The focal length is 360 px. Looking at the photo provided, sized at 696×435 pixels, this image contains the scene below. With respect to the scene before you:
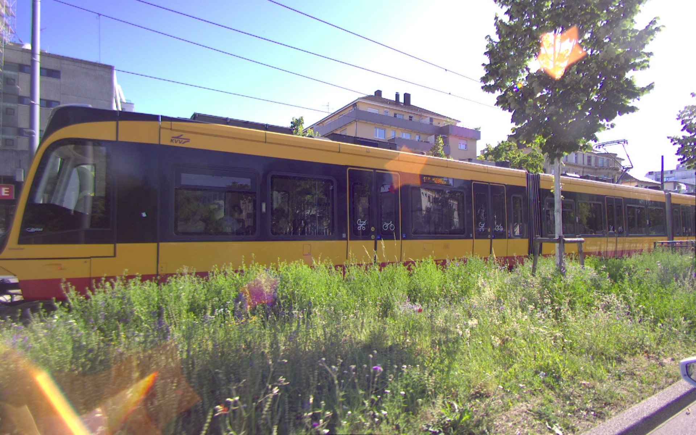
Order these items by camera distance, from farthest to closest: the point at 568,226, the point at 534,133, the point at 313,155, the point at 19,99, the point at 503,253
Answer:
the point at 568,226
the point at 503,253
the point at 313,155
the point at 534,133
the point at 19,99

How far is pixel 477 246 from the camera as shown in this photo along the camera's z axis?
10.2 m

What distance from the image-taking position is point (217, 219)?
648cm

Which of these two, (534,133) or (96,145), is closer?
(96,145)

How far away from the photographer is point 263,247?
6.93m

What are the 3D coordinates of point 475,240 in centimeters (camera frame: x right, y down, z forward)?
(353, 55, 1012)

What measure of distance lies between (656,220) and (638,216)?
27.2 inches

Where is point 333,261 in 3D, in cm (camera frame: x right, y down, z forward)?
(-37, 86, 772)

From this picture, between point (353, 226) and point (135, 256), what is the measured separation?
4293 mm

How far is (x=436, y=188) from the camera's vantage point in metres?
9.42

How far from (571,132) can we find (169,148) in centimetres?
681

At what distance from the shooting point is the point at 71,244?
537 centimetres

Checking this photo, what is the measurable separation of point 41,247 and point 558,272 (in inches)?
316

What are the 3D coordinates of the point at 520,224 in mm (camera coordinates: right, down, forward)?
(5403, 129, 11347)

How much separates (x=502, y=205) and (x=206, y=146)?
8419 mm

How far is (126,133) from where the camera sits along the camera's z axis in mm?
5788

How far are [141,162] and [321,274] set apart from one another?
3.49 m

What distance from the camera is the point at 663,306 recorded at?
5.07 meters

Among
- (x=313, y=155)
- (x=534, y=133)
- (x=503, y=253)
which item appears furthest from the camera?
(x=503, y=253)

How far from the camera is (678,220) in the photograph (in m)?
18.7

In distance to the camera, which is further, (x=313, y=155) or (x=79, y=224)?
(x=313, y=155)

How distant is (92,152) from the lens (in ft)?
18.1

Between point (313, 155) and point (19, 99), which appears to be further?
point (313, 155)
